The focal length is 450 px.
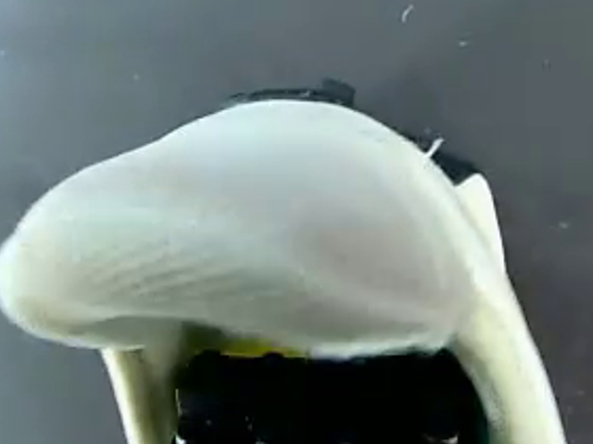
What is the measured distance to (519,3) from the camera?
0.135 meters

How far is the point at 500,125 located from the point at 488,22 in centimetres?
3.9

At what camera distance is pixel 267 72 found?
0.511ft

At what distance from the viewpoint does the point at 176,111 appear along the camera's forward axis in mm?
164

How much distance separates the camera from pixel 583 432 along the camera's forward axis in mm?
128

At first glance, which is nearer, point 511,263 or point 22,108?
point 511,263

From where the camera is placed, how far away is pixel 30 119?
18.2cm

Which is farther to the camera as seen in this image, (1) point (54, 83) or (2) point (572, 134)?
(1) point (54, 83)

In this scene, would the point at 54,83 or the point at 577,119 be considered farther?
the point at 54,83

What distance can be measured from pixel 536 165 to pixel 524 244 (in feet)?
0.088

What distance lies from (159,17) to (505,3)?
0.455ft

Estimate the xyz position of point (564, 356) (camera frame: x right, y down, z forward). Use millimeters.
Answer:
(90, 51, 131)

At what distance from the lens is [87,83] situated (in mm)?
174

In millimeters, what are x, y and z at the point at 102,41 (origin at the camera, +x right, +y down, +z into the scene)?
(-87, -76, 173)

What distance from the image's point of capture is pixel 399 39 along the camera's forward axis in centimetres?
14.5

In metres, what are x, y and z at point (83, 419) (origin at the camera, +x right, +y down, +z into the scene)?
(-0.095, 0.093, 0.173)

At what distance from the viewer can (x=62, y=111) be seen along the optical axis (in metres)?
0.177

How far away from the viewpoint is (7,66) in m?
0.188

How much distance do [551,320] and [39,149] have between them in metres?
0.218

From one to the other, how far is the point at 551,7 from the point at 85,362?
0.235 meters
